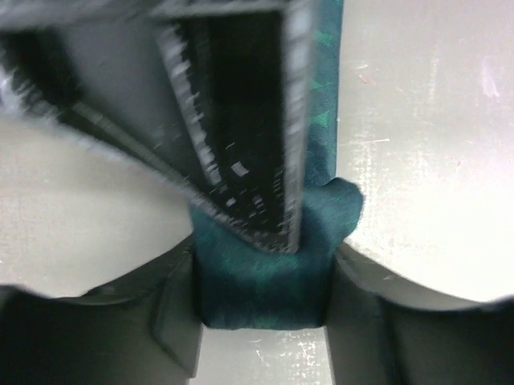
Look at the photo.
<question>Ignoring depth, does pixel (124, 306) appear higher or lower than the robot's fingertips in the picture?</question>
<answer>Lower</answer>
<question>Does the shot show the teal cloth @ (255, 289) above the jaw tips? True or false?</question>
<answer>False</answer>
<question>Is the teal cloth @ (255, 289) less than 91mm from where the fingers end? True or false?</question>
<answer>True</answer>
